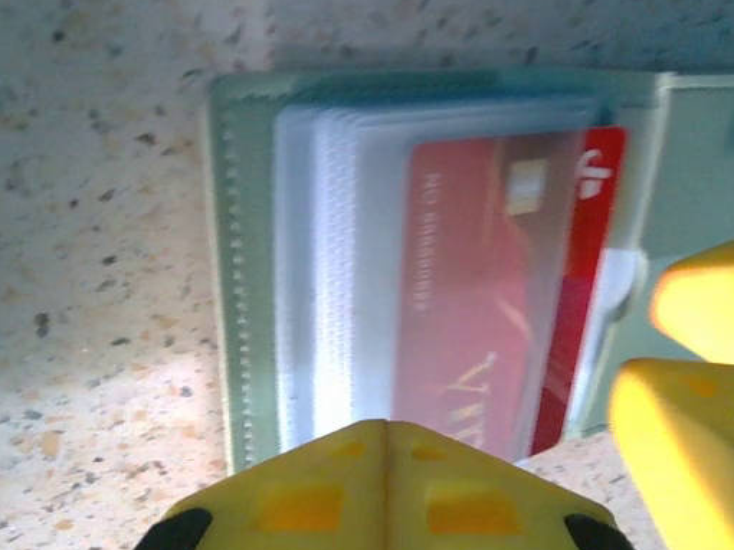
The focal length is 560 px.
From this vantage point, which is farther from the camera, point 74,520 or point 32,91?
point 74,520

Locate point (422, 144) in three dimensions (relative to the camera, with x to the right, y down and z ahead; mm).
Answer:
(9, -22, 94)

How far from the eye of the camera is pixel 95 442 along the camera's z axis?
10.8 cm

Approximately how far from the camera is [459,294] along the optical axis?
0.111 meters

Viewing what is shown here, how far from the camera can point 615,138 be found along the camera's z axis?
11.3 cm

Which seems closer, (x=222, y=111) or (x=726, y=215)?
(x=222, y=111)

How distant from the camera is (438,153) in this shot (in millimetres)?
95

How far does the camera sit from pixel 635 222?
137mm

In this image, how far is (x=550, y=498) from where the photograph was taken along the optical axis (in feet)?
0.218

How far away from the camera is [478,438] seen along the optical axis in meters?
0.132

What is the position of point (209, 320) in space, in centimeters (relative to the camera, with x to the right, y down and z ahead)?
(-3.0, 0.8, 10.7)

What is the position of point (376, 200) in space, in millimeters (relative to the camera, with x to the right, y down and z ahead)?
(2, -13, 94)

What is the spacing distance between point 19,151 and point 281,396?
0.066 meters

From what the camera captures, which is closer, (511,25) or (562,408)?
(511,25)

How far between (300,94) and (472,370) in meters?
0.067

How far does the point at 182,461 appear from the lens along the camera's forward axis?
118 millimetres

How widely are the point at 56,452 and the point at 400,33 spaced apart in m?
0.099

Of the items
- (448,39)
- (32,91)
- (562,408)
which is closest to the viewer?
(32,91)

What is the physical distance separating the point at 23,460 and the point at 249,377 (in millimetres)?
42

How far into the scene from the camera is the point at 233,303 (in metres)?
0.107

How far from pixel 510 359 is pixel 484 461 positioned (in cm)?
5.3

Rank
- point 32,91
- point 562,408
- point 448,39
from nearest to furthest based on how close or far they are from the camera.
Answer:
1. point 32,91
2. point 448,39
3. point 562,408

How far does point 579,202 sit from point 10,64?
10.3 centimetres
